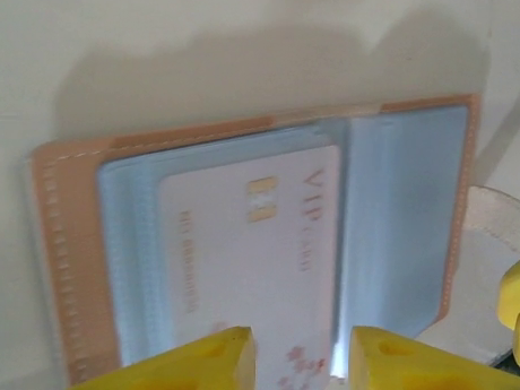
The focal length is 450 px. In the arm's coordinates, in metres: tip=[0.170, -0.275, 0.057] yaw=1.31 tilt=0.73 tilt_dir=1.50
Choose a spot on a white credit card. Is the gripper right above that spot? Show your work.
White credit card: at (249, 242)
Spot straight below the gripper: (226, 292)
Gap right in the picture ≈ 0.007 m
Gap up in the picture ≈ 0.012 m
Picture right, in the arm's axes = (cos(yaw), sin(yaw)) = (cos(1.31), sin(1.31)) = (0.258, 0.966)
Picture up, in the arm's axes = (-sin(yaw), cos(yaw)) = (-0.966, 0.258)
Move = gap right × picture right + gap up × picture up = 0.007 × (0.258, 0.966) + 0.012 × (-0.966, 0.258) = (-0.010, 0.010) m
New position = tip + move = (0.170, -0.275) + (-0.010, 0.010) = (0.160, -0.265) m
Length of the move = √((-0.010)² + 0.010²) = 0.014 m
Lined up (within 0.02 m)? 0.014 < 0.02, so yes
